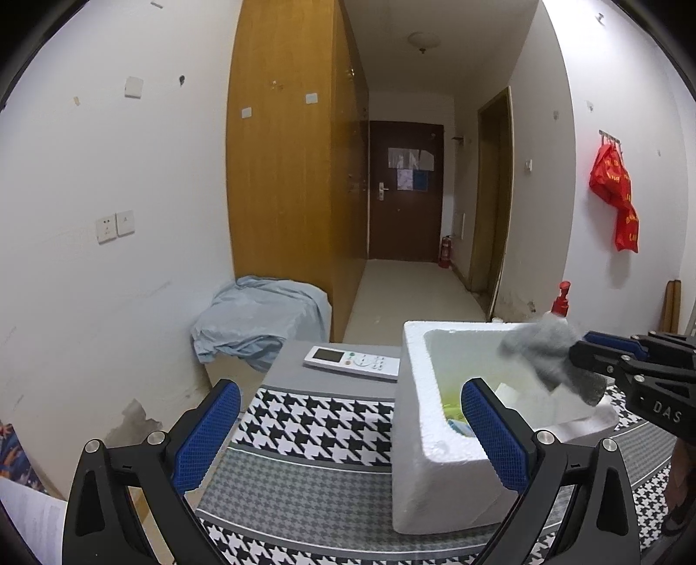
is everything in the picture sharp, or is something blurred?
most of it is fairly clear, but the grey thing held by the gripper on the right is motion-blurred.
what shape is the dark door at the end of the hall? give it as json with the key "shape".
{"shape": "rectangle"}
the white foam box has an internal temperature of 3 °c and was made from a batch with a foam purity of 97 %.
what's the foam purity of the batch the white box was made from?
97 %
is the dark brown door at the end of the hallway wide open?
no, it's closed
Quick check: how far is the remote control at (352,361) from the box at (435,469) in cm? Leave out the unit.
33.0
